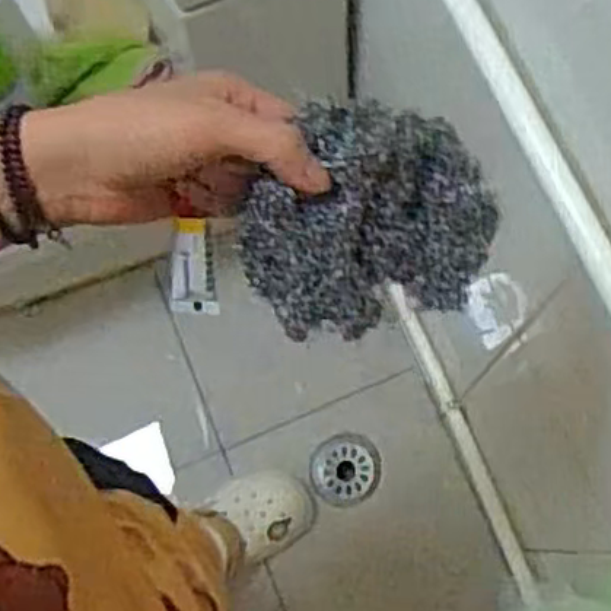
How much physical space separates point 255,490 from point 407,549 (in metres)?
0.225

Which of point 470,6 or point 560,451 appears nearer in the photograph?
point 470,6

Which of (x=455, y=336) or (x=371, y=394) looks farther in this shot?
(x=371, y=394)

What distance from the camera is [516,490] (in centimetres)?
117.8

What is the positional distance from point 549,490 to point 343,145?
83.2 cm

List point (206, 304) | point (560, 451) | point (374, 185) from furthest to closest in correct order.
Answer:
point (560, 451) > point (206, 304) > point (374, 185)

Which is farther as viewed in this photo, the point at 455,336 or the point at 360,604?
the point at 360,604

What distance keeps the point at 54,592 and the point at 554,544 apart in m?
0.971

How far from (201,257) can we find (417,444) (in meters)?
0.952

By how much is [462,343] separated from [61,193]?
823 mm

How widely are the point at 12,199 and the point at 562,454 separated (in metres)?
0.881

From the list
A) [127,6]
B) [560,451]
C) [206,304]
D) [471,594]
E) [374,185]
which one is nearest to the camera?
[374,185]

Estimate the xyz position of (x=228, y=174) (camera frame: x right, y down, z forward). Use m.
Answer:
(-0.035, -0.060, 0.442)

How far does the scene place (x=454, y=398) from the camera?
120.0 cm

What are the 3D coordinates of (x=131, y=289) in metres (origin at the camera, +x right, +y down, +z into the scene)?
(-0.255, -0.025, 1.460)

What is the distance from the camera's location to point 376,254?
43.6 cm

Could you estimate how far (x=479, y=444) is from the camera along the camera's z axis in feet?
3.919

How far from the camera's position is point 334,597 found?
1.360 metres

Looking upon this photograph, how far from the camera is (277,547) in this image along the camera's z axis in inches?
52.43

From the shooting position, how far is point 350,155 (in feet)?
1.408

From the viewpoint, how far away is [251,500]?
1322 mm

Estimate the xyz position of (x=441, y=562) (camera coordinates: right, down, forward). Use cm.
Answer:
(18.5, 34.5, 134.2)

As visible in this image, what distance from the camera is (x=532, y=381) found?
45.94 inches
